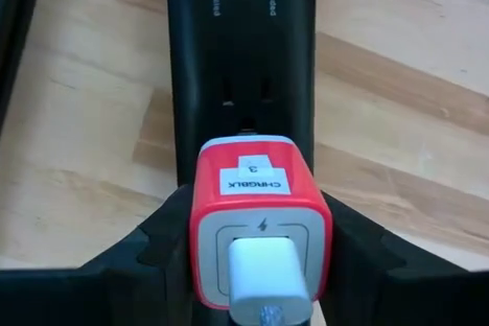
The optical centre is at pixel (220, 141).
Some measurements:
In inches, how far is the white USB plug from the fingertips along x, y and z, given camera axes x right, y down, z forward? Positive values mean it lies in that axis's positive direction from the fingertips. [0.0, 0.3, -1.6]
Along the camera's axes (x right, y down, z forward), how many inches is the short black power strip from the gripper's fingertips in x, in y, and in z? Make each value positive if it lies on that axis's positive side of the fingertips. [-0.1, -1.7, -0.5]
